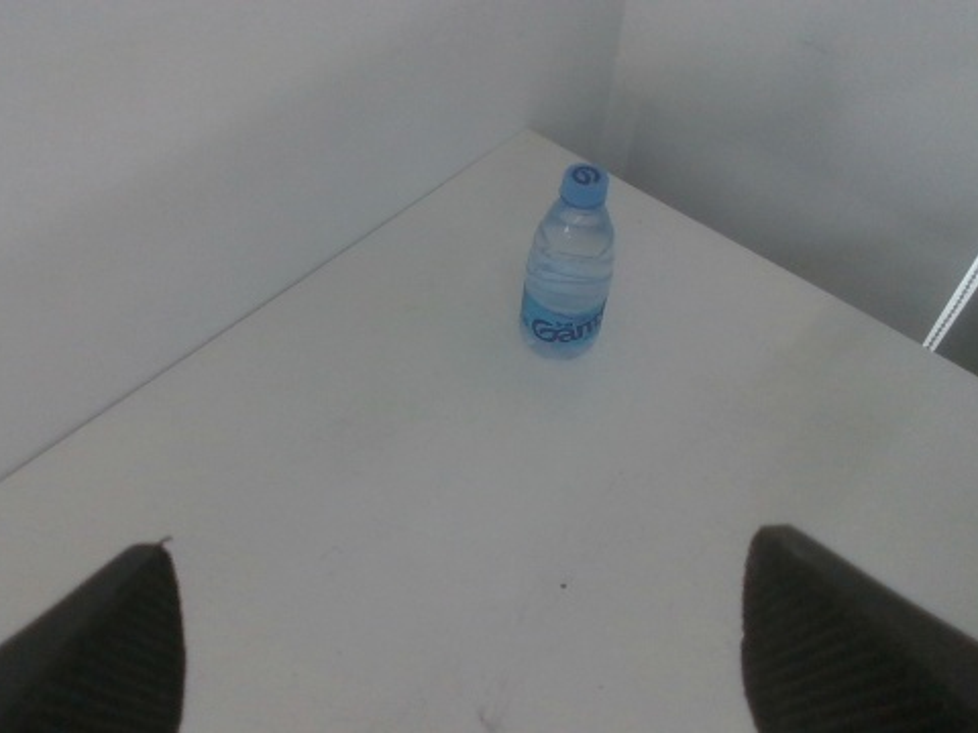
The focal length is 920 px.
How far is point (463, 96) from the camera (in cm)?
82.8
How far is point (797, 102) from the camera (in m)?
0.88
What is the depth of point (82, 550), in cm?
65.3
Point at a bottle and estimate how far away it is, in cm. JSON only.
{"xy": [569, 265], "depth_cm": 64.2}
